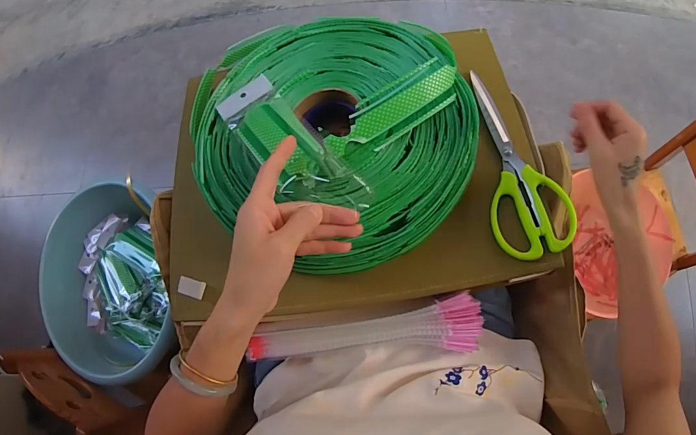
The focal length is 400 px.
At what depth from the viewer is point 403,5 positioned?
44.10 inches

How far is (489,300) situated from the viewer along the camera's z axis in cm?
46.0

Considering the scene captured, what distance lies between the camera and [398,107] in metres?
0.400

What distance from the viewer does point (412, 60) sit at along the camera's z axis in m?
0.434

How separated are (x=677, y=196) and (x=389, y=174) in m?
1.053

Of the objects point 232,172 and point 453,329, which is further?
point 232,172

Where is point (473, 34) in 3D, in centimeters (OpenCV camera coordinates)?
(16.9, -25.3, 49.4)

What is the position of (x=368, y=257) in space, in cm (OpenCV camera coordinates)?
(1.9, 3.8, 37.5)

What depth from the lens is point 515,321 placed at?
1.542 feet

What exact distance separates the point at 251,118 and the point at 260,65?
9.6cm

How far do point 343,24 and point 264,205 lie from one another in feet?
0.976

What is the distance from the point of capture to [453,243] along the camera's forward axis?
414 millimetres

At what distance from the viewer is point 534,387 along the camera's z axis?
35.9 cm

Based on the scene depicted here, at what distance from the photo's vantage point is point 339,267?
379 millimetres

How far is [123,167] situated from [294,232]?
3.682 feet

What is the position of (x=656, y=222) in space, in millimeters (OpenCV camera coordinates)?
(515, 22, 530)

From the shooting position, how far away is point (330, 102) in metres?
0.441

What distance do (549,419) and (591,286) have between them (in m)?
0.333

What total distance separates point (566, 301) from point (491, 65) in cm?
32.0
